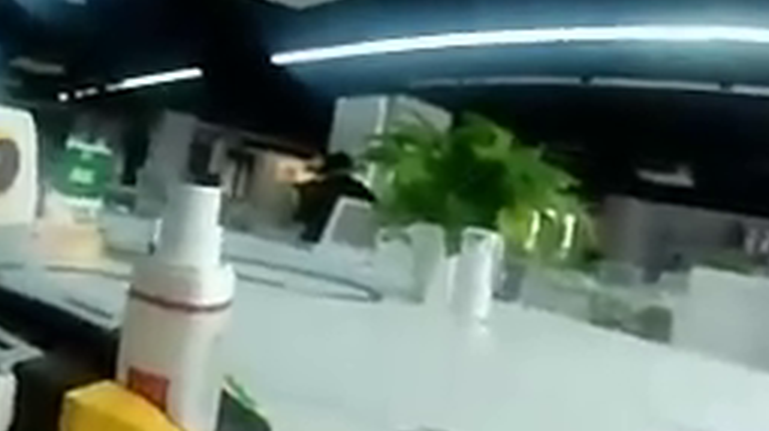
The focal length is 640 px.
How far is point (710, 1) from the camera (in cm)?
294.1
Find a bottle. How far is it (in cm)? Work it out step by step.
Location: (176, 293)
Endpoints: (127, 303), (228, 315)
Span in pixels = √((228 − 127)² + (315 − 303)²) = 102 px
Actual span ≈ 3.1 cm
Distance = focal length × actual span / span in pixels = 640 × 3.1 / 102 = 19.5 cm
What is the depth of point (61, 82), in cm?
533.6
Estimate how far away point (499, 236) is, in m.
0.937
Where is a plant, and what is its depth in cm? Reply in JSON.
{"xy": [459, 176], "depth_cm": 92.2}
